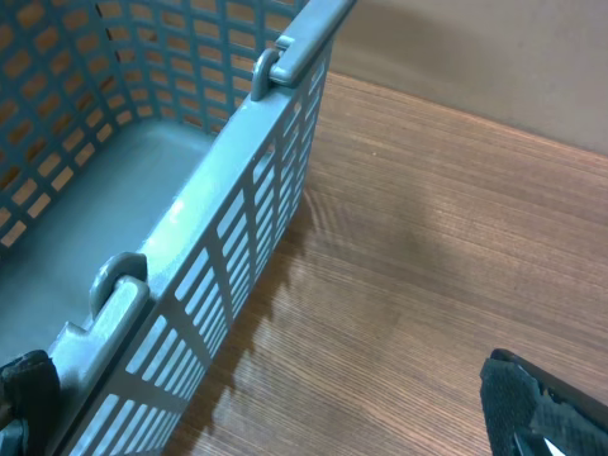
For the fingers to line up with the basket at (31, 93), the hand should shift 21.5 cm to the left.
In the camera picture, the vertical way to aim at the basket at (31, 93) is up.
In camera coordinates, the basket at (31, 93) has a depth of 36.4 cm.
